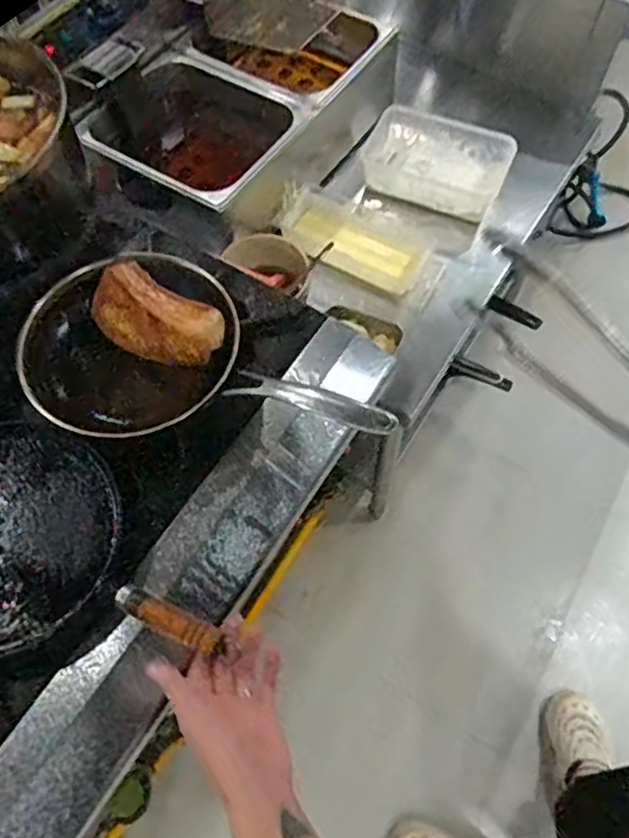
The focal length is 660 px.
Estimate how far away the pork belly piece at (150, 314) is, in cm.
76.4
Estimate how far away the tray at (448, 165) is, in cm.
122.2
